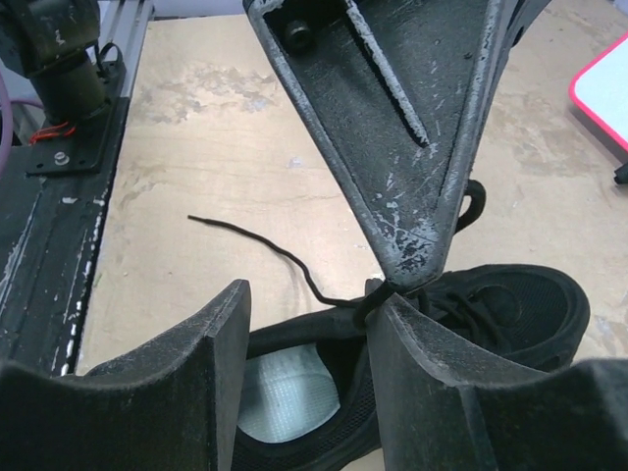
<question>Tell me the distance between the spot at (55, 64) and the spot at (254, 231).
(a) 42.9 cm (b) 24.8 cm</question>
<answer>(b) 24.8 cm</answer>
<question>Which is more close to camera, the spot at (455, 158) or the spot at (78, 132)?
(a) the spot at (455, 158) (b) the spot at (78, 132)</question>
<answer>(a) the spot at (455, 158)</answer>
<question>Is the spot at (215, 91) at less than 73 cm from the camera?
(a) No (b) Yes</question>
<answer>(b) Yes</answer>
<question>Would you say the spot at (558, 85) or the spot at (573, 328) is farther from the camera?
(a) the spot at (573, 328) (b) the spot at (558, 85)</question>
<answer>(b) the spot at (558, 85)</answer>
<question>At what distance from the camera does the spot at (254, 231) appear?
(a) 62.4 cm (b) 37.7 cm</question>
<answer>(b) 37.7 cm</answer>
